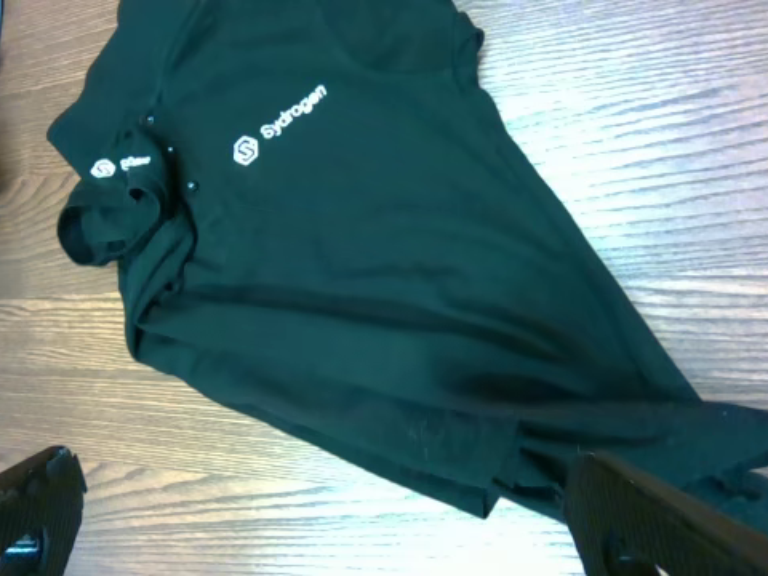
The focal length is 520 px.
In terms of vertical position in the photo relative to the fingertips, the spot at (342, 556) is further down.
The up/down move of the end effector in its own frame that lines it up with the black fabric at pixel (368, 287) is 0.10 metres down.
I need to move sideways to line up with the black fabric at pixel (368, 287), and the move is 0.03 metres right.
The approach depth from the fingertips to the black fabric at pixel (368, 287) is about 0.30 metres.
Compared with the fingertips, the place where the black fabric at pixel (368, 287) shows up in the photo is higher.
